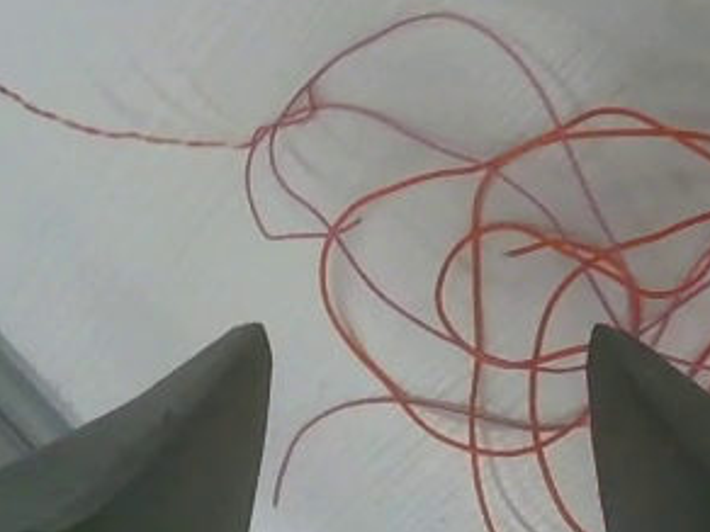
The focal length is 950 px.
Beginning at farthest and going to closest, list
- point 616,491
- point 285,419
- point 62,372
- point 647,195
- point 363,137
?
point 62,372 → point 285,419 → point 363,137 → point 647,195 → point 616,491

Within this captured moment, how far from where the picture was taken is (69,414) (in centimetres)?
32.9

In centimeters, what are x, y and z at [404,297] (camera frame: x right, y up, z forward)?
(1.5, -0.9, 28.6)

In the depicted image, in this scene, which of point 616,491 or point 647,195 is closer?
point 616,491

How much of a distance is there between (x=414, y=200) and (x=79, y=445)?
0.190 meters

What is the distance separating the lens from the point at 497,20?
10.45 inches

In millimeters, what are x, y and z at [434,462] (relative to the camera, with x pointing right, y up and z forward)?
(25, -60, 292)

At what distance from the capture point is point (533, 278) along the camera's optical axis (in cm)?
27.3

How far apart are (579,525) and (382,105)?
0.454ft

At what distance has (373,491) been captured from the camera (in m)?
0.299

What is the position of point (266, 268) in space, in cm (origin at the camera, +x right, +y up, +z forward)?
(-2.7, -0.1, 29.8)

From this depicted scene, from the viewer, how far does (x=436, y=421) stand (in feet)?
0.949

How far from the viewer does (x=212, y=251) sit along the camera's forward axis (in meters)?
0.303

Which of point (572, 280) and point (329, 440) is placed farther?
point (329, 440)

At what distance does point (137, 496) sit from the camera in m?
0.089

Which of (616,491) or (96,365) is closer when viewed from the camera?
(616,491)

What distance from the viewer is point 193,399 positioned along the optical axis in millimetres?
113

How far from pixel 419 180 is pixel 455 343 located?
0.050 metres

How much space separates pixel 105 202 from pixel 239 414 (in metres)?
0.196

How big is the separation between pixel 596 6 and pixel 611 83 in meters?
0.022

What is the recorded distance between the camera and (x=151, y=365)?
316 millimetres

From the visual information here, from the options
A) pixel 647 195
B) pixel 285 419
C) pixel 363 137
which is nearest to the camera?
pixel 647 195

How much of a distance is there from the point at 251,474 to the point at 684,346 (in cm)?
16.3
